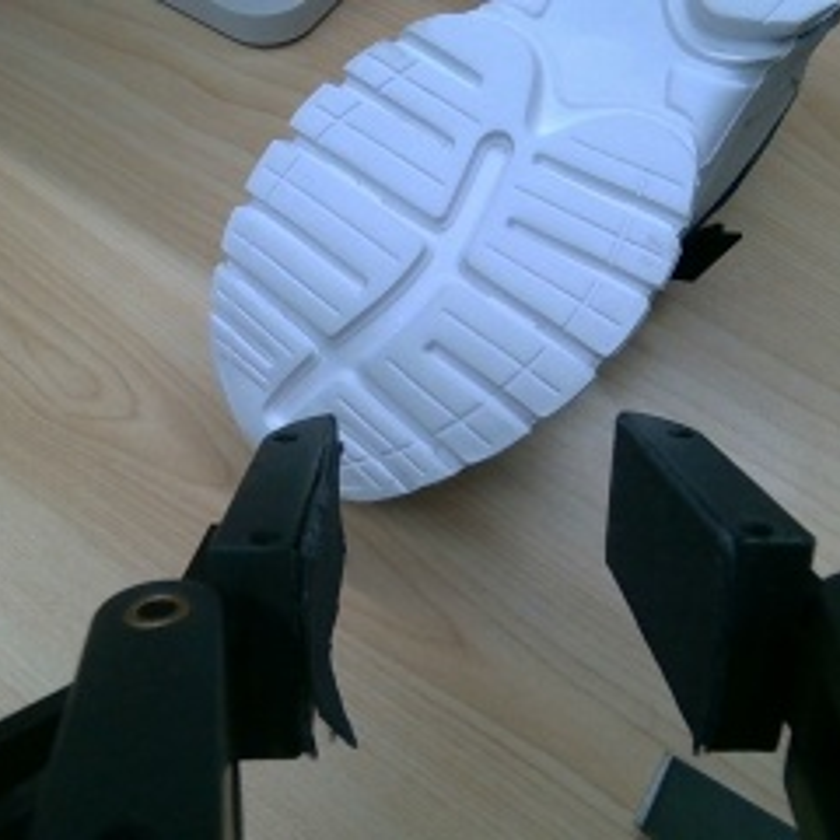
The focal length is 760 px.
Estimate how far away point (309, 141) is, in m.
0.186
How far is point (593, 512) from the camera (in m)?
0.221
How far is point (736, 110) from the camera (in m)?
0.171
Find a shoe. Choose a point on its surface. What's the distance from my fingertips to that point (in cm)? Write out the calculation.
Where the fingertips would meet: pixel (475, 464), depth ≈ 11.2 cm
Shoe: pixel (491, 180), depth ≈ 17.6 cm
Ahead = object depth - fingertip depth = 17.6 - 11.2 = 6.4 cm
Right of the fingertips ≈ 0.9 cm
Down from the fingertips ≈ -6.2 cm
Straight-line distance = √(ahead² + right² + down²) = √(6.4² + 0.9² + (-6.2)²) = 9.0 cm
